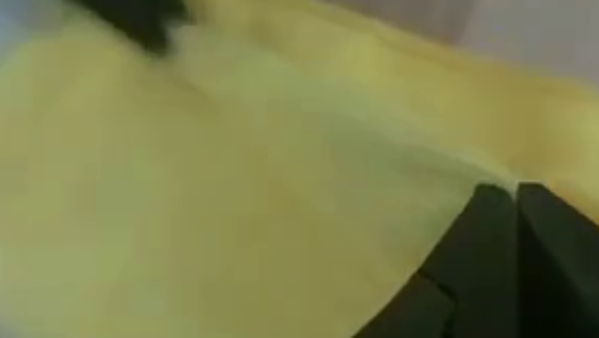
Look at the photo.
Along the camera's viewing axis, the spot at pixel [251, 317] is 0.195 m out.
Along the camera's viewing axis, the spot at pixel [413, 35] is 0.199 m out.
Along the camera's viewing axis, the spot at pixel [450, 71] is 0.189 m out.
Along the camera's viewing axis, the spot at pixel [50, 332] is 0.211 m out.
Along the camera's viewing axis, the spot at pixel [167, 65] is 0.215 m out.
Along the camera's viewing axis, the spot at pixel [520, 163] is 0.177 m out.
